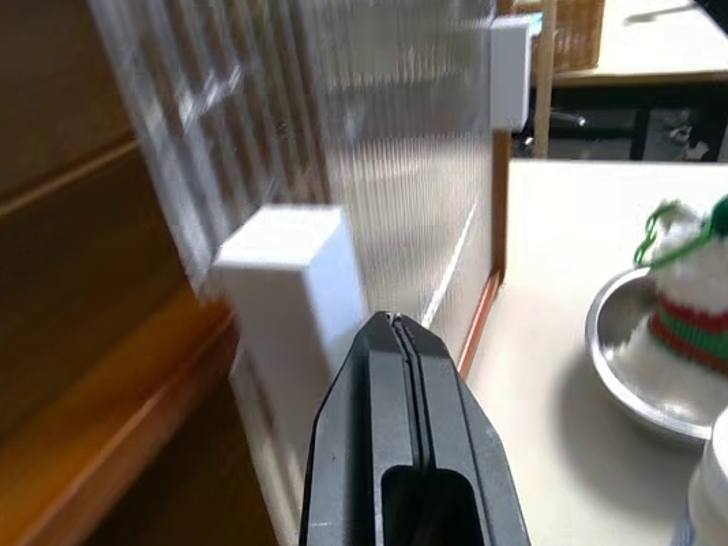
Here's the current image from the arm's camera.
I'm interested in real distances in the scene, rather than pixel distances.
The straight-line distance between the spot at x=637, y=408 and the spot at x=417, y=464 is 23.5 cm.
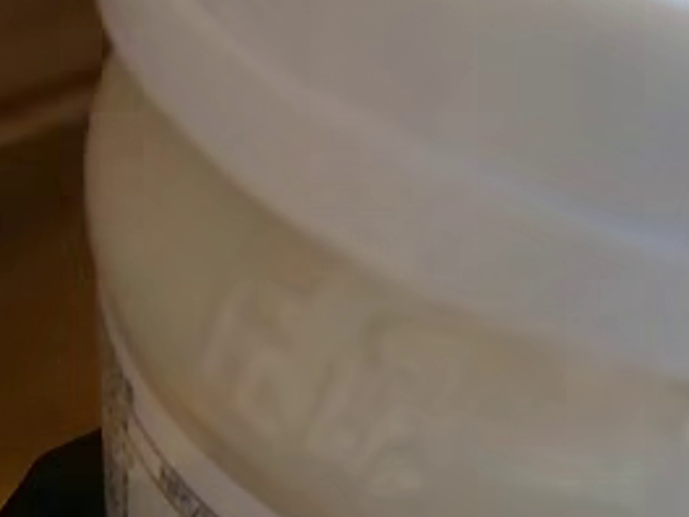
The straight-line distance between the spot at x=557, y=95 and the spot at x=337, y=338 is 1.7 cm.
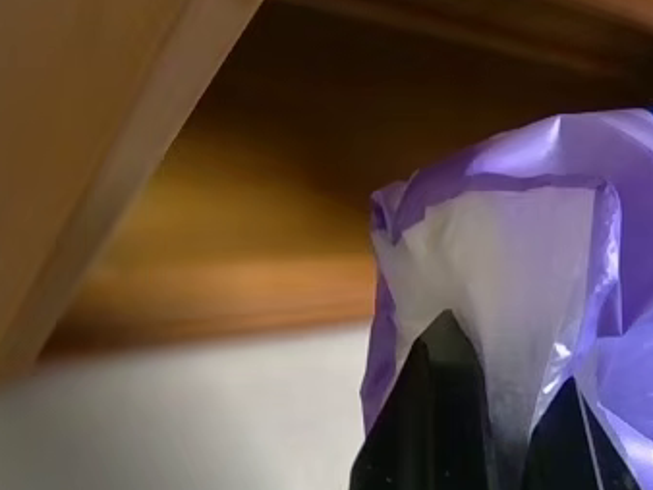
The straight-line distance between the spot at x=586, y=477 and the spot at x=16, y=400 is 15.3 cm.
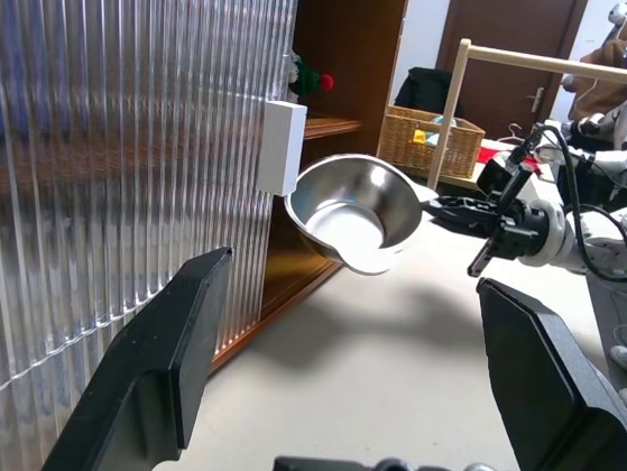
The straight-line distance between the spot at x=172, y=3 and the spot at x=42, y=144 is 8.3 cm.
